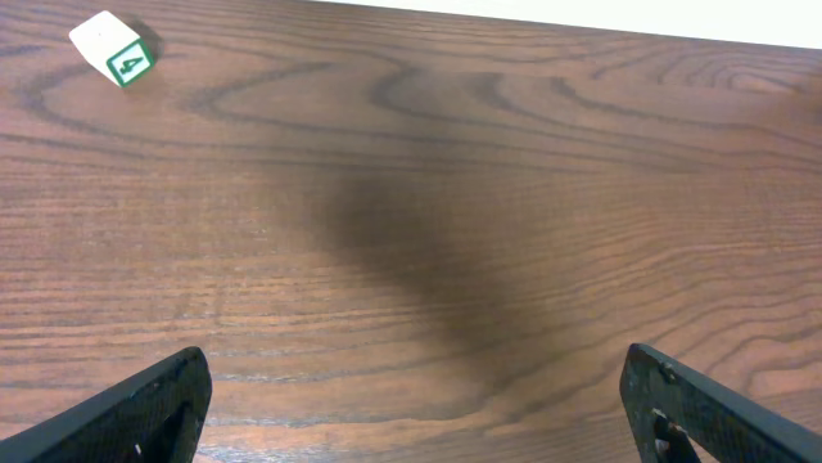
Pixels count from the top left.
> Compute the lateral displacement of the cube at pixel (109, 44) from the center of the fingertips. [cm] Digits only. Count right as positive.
-20
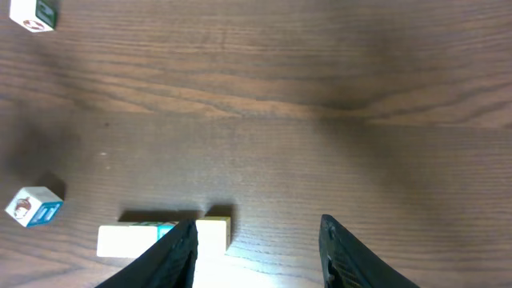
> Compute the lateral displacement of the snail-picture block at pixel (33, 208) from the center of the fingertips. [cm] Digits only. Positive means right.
-23
